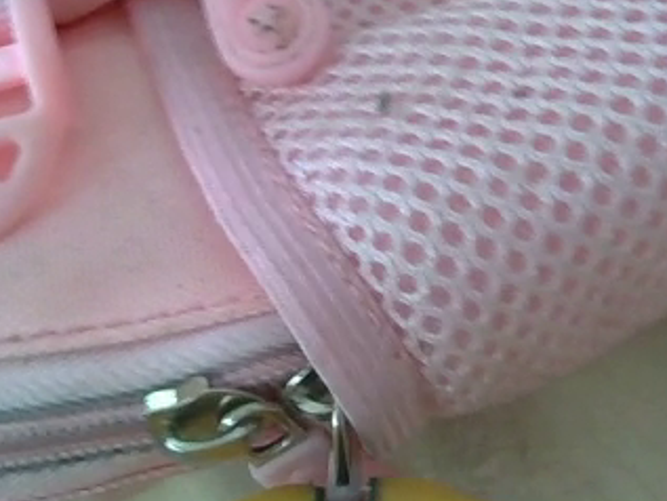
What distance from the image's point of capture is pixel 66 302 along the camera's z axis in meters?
0.111

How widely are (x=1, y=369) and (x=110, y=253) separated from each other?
0.81 inches

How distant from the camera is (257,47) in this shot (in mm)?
114

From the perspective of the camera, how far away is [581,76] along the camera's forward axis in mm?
111

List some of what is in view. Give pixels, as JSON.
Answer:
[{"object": "mesh side pocket", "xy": [623, 118]}]

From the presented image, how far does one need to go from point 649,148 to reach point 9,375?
89 millimetres

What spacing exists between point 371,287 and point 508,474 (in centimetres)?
12.4

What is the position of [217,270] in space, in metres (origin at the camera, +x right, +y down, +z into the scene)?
(-0.016, 0.003, 0.113)

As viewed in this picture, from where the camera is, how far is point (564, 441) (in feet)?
0.667

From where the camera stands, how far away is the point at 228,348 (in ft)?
0.359

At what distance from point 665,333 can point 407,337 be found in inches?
4.63

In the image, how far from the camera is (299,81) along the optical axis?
11.6 centimetres

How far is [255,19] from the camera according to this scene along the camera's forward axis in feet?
0.373

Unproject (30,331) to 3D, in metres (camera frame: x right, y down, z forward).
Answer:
(-0.040, 0.011, 0.110)

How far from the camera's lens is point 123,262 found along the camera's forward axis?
0.114 meters
